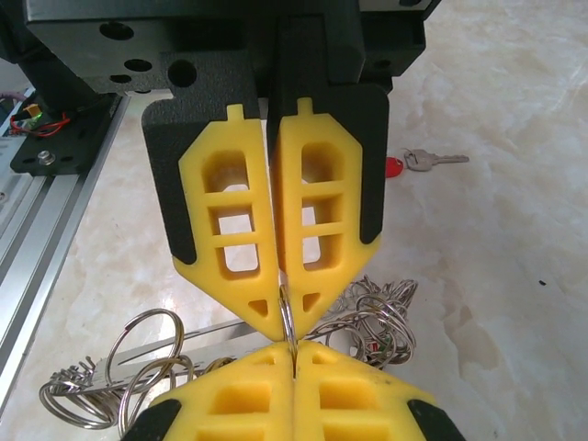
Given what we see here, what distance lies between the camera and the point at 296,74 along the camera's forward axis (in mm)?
81

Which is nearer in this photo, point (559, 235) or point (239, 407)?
point (239, 407)

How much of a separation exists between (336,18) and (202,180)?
1.86 inches

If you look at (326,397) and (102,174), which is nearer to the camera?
(326,397)

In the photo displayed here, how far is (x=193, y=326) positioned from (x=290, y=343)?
16.2cm

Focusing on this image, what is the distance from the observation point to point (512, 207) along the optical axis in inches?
10.88

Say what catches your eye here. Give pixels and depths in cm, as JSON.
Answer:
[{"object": "red tag", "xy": [394, 168], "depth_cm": 30.2}]

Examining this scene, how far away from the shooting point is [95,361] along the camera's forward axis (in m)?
0.222

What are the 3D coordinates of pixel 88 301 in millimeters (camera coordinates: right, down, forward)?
(-141, 53, 246)

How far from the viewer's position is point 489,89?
0.365m

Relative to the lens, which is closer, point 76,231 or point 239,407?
point 239,407

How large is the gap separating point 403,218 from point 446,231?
0.104 feet

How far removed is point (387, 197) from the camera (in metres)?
0.288

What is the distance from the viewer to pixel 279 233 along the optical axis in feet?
0.317

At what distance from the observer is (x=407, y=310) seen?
0.747 ft

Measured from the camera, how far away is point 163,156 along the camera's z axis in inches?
3.20

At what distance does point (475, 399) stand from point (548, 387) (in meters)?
0.042

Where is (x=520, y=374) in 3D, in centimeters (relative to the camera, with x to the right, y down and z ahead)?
(13.0, 8.7, 20.6)
